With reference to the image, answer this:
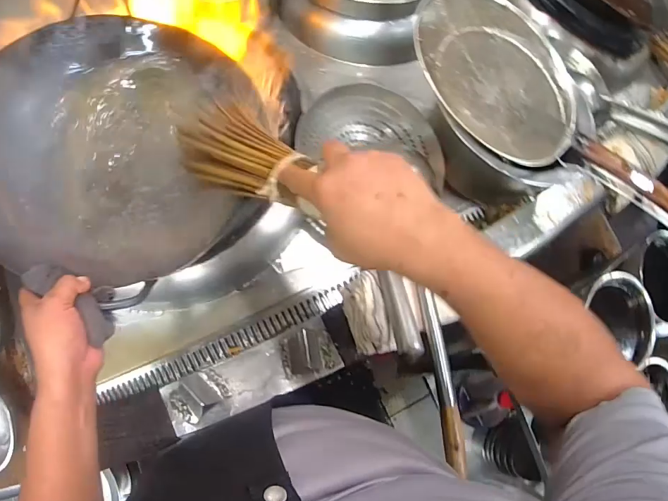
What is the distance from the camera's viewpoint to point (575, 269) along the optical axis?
168.0 centimetres

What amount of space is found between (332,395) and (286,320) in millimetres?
754

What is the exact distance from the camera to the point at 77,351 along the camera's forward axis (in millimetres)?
317

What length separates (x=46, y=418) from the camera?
28.5 centimetres

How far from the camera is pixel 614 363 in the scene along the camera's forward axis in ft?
0.876

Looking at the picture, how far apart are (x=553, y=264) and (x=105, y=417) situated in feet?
6.678

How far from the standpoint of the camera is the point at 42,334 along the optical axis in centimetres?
30.5

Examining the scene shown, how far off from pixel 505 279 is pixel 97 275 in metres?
0.392

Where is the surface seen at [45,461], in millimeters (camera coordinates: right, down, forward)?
(-227, 181, 269)

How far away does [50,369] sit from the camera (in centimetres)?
29.6

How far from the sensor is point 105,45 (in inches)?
21.25

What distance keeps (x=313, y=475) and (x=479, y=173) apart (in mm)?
581

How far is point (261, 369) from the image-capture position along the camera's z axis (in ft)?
1.891

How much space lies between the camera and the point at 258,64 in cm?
58.4

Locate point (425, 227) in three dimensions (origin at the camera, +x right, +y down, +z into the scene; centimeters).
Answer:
(6.5, -1.5, 30.1)

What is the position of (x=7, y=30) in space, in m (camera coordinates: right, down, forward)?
(-0.465, -0.330, 0.444)
